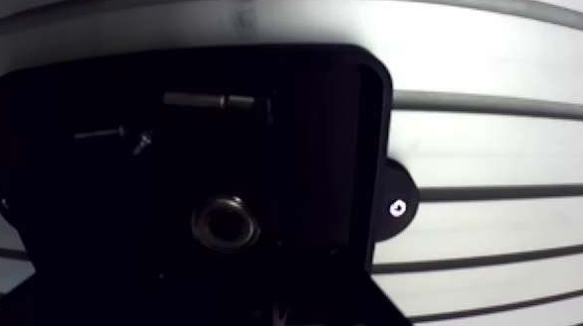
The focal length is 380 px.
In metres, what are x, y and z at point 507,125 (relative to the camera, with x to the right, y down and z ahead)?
(0.109, -0.020, 0.169)

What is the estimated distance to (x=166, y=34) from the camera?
151mm

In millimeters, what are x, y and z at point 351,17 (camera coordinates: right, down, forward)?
(25, -61, 149)

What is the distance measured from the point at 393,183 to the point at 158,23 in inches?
5.04

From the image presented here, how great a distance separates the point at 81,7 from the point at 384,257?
0.671ft

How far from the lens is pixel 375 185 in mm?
162

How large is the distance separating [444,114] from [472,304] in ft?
0.473

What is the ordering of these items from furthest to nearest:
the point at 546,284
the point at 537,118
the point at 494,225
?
the point at 546,284 > the point at 494,225 > the point at 537,118

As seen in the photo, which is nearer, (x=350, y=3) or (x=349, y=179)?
(x=350, y=3)

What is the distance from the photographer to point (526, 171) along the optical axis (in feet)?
0.593

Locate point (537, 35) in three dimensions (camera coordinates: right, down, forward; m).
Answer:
(0.119, -0.063, 0.148)

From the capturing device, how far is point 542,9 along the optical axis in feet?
0.479

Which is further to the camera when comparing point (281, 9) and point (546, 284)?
point (546, 284)

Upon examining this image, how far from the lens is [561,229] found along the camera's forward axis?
0.200m

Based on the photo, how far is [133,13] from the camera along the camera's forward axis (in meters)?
0.147

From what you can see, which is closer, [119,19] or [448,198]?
[119,19]

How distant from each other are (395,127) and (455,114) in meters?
0.031

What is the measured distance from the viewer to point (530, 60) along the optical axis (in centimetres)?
15.3

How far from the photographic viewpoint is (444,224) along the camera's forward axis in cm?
19.6

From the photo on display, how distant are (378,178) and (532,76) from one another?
0.313 ft

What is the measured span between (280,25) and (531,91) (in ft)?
0.414

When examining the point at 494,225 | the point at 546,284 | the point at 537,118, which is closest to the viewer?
the point at 537,118

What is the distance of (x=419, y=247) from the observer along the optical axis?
20.2 centimetres
